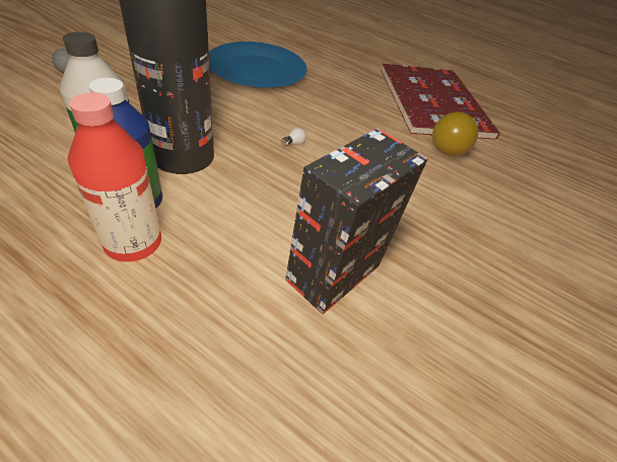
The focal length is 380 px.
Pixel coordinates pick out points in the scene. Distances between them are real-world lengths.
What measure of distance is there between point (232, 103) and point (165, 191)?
0.246 m

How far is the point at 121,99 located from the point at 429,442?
0.433 metres

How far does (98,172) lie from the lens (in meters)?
0.327

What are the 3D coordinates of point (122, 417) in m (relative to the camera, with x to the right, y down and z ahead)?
(-0.154, 0.155, 0.314)

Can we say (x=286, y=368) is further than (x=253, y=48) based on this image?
No

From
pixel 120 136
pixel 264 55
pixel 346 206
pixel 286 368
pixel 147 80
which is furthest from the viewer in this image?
pixel 264 55

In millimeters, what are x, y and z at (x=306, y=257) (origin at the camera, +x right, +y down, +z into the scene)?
(-1, 27, 373)

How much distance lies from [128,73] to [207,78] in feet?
1.049

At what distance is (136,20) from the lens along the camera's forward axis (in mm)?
383

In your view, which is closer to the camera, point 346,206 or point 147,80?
point 346,206

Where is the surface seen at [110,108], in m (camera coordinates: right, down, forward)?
(-0.164, -0.101, 0.314)

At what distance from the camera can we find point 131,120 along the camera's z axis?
39.0 cm

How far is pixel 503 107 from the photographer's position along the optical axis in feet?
2.626

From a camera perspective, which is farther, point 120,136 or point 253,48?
point 253,48

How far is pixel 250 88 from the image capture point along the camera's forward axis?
70.9 cm

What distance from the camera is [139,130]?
39.7 centimetres

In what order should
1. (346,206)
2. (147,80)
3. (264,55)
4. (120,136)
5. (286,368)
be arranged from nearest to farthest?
(346,206) < (120,136) < (286,368) < (147,80) < (264,55)

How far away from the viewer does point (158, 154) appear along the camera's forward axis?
0.505m

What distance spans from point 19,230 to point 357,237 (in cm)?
37.9

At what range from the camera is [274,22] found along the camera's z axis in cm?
94.5

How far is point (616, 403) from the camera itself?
38.4cm

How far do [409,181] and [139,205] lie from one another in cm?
25.9

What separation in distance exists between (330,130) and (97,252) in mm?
407
